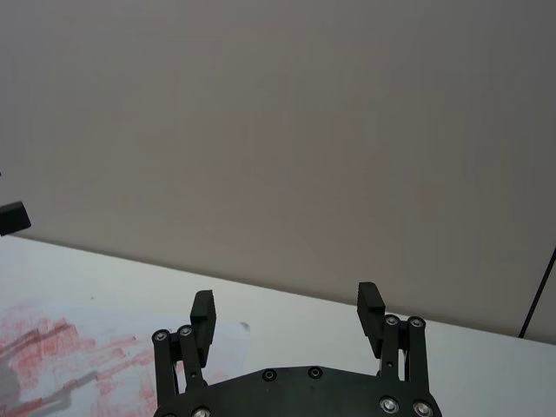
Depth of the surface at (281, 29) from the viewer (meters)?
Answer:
It's 0.311 meters away.
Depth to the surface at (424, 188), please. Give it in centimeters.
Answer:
Maybe 33.6 centimeters.
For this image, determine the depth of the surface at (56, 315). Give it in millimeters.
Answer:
Estimated at 393 millimeters.
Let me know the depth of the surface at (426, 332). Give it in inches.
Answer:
The depth is 14.8 inches.
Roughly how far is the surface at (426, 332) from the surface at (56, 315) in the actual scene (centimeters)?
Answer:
About 42.2 centimeters apart.
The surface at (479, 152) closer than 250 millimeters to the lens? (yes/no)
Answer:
No
